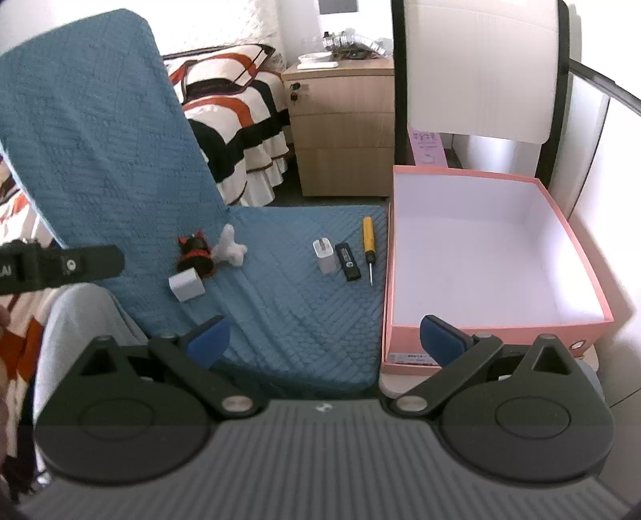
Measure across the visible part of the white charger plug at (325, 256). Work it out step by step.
Real span ≈ 6.4 cm
Edges: (319, 238), (331, 273)
Span in pixels = √((331 - 319)² + (273 - 238)²) = 37 px
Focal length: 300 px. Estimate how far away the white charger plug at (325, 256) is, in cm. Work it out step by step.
Distance from the camera = focal length × real span / span in pixels = 300 × 6.4 / 37 = 51.9 cm
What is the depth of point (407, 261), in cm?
50.7
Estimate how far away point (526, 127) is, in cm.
43.2
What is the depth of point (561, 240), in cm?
38.8
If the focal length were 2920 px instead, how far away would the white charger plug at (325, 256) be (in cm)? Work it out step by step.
Distance from the camera = focal length × real span / span in pixels = 2920 × 6.4 / 37 = 505.1 cm
